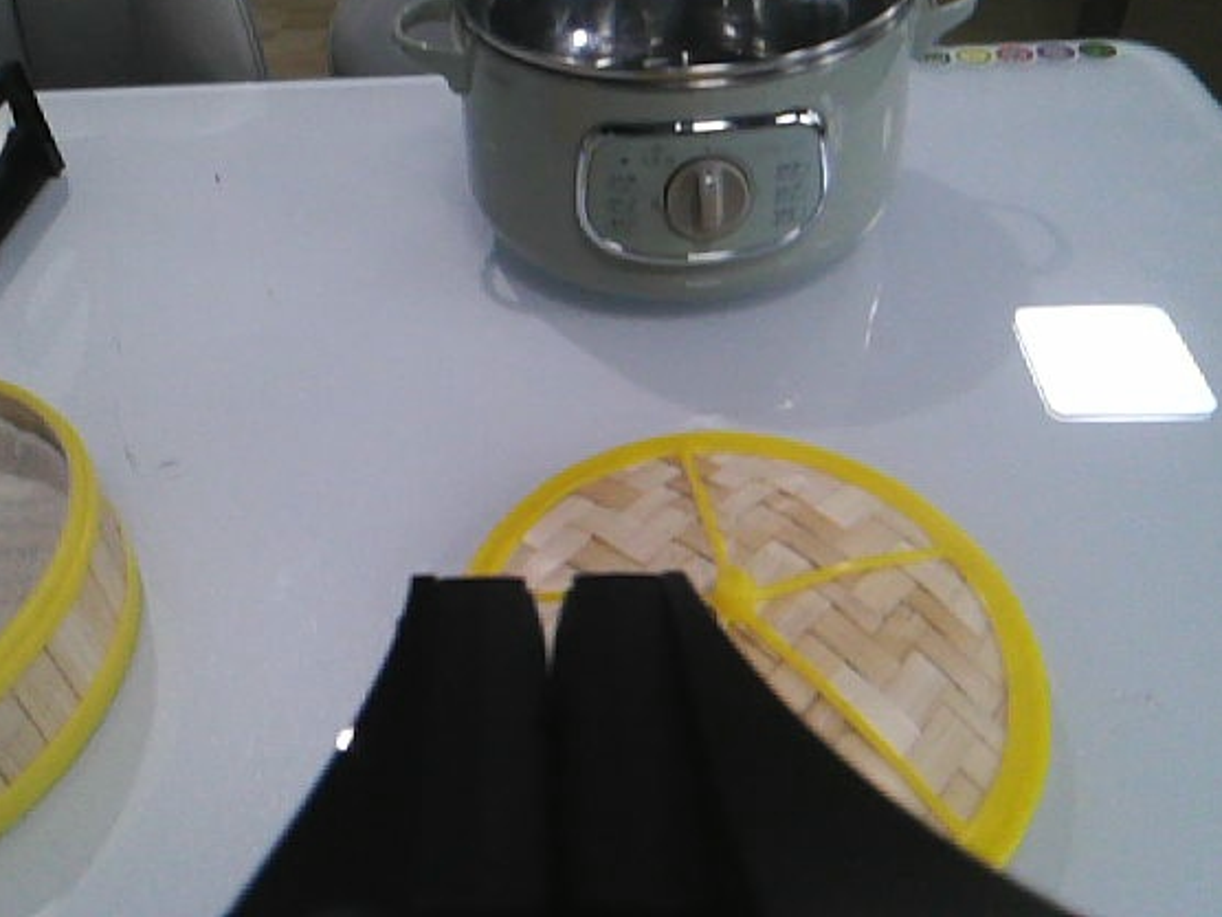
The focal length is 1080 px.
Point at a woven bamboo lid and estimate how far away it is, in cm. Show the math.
Position in the image: (869, 610)
Edge pixels: (561, 473), (1049, 726)
Size in pixels = √((1049 − 561)² + (726 − 473)²) = 550 px
Actual size ≈ 20.7 cm
Depth = focal length × actual size ÷ size in pixels = 1080 × 20.7 ÷ 550 = 40.6 cm
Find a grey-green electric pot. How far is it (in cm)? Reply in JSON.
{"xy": [743, 80], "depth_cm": 48.3}
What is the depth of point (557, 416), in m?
0.53
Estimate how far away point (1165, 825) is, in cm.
36.3
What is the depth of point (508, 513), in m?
0.46
